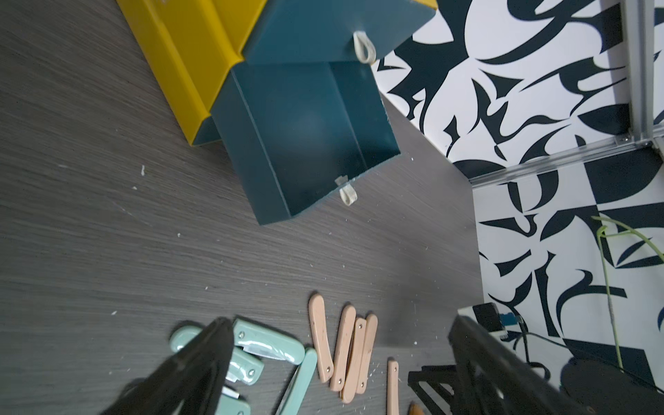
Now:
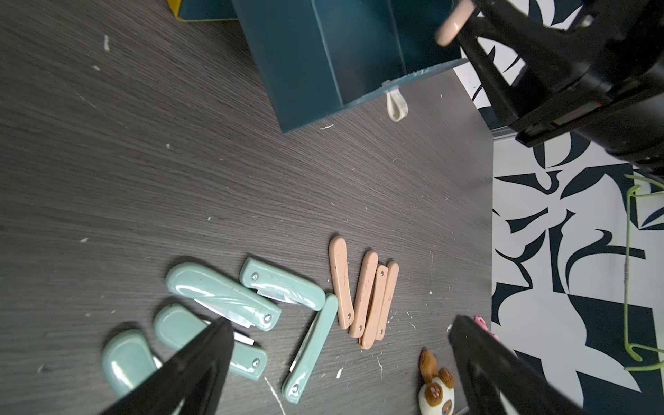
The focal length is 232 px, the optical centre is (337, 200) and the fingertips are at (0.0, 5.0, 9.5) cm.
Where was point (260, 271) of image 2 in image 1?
[246, 330]
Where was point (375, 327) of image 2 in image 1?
[355, 380]
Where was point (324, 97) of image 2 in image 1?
[279, 212]
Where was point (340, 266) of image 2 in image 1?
[318, 322]
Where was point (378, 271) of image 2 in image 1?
[357, 324]
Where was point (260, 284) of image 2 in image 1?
[245, 342]
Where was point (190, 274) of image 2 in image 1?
[189, 335]
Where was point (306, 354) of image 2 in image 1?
[287, 407]
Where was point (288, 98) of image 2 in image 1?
[261, 207]
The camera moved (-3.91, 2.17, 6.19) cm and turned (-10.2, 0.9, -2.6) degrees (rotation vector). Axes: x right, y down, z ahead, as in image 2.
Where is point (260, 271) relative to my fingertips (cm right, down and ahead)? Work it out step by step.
Same point in image 1: (246, 330)
Lens distortion: small
Corrected for the turn = (246, 330) rotated by (10.2, -0.9, 2.6) degrees = (244, 277)
Parallax in x = 244 - 260 = -16 px
Pixels from centre = 244 - 337 = -93 px
Depth = (focal length × move right - pixels from centre × move ahead) / parallax = (232 × (-3.91) - (-93) × 6.19) / (-16) = (-907.12 - (-575.67)) / (-16) = -331.45 / (-16) = 20.7 cm
Right of the camera ≈ -6.8 cm
Down from the camera ≈ 6.0 cm
From the fingertips = (right, down, depth) - fingertips = (-6.8, 6.0, 20.7) - (0.0, 5.0, 9.5) = (-6.8, 1.0, 11.2) cm
Between the fingers? no
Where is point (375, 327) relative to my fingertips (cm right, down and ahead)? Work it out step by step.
Same point in image 1: (355, 380)
Lens distortion: small
Corrected for the turn = (355, 380) rotated by (10.2, -0.9, 2.6) degrees = (343, 322)
Parallax in x = 343 - 375 = -32 px
Pixels from centre = 343 - 337 = 6 px
Depth = (focal length × move right - pixels from centre × move ahead) / parallax = (232 × (-3.91) - 6 × 6.19) / (-32) = (-907.12 - 37.14) / (-32) = -944.26 / (-32) = 29.5 cm
Right of the camera ≈ 4.8 cm
Down from the camera ≈ 15.1 cm
From the fingertips = (right, down, depth) - fingertips = (4.8, 15.1, 29.5) - (0.0, 5.0, 9.5) = (4.8, 10.1, 20.0) cm
Between the fingers? no
